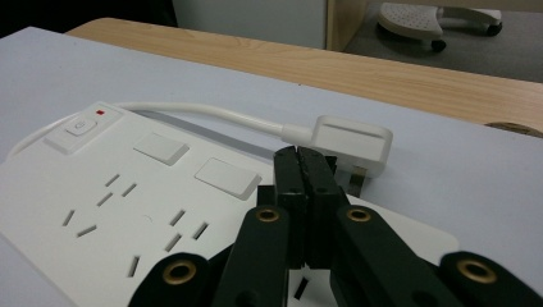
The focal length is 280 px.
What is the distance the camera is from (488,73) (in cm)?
123.9

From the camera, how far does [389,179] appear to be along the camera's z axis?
0.15 metres

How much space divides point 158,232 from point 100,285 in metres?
0.03

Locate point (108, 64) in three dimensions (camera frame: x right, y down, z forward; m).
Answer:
(-0.163, -0.089, 0.277)

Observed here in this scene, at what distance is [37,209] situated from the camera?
0.12m

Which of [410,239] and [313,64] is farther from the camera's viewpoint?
[313,64]

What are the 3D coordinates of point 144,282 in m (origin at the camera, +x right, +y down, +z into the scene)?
(-0.025, 0.025, 0.054)

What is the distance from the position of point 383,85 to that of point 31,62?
1.199 ft

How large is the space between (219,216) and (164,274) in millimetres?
56

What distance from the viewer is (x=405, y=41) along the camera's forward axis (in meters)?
1.51

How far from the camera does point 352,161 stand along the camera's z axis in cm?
12.5

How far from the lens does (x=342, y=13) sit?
130.3cm

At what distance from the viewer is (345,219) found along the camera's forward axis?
6.8 centimetres

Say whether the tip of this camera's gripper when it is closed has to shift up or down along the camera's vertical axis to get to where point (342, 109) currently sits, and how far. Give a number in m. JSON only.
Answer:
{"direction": "up", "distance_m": 0.037}

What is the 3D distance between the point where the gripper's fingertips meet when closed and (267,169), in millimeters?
18

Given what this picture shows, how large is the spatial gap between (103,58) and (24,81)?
74 millimetres

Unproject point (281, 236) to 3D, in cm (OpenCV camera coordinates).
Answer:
(0.2, 1.9, 6.3)

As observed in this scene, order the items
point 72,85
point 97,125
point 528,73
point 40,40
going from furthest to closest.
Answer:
point 528,73 → point 40,40 → point 72,85 → point 97,125

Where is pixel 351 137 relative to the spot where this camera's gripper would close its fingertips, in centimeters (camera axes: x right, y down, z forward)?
(2.7, -1.4, 1.2)

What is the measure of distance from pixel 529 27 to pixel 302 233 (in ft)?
6.79

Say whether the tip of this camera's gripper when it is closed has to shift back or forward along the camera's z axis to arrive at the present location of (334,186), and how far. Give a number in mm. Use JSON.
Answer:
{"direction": "back", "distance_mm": 33}

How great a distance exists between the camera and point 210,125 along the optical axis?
19.2 cm

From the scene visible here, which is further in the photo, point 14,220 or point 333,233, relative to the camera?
point 14,220

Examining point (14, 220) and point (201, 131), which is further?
point (201, 131)

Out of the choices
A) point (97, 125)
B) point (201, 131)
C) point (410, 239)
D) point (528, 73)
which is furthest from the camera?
point (528, 73)

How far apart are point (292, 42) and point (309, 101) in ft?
4.21

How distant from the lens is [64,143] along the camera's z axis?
0.500 feet
